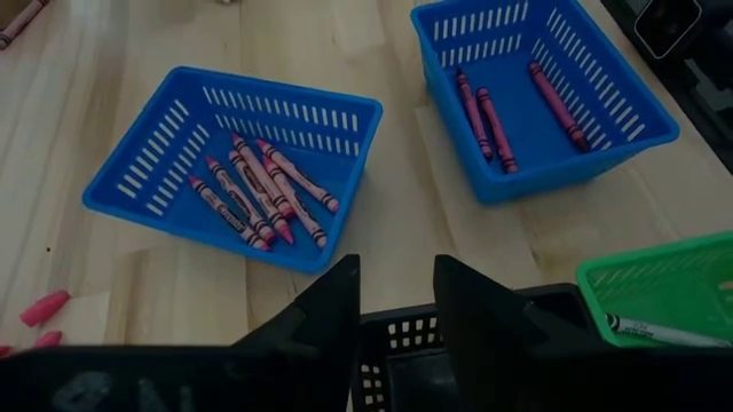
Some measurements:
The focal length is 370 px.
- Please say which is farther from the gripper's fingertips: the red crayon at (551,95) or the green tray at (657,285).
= red crayon
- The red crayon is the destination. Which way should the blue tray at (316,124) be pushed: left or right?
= right
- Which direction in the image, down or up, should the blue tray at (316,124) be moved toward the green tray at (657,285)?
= down
